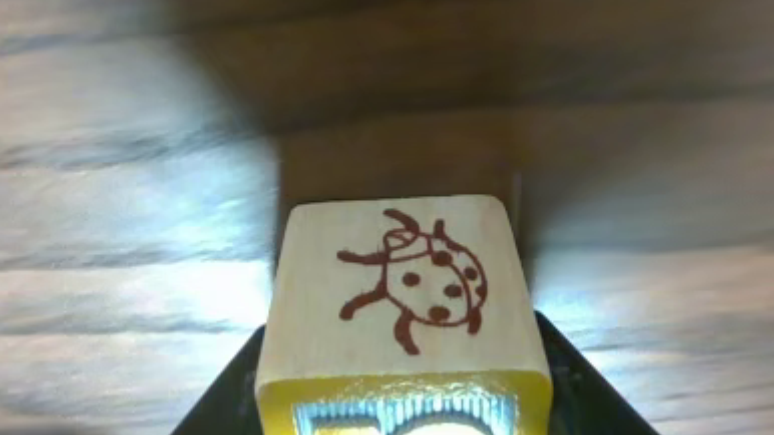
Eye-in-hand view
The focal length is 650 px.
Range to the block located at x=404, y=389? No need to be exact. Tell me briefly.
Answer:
7 cm, roughly.
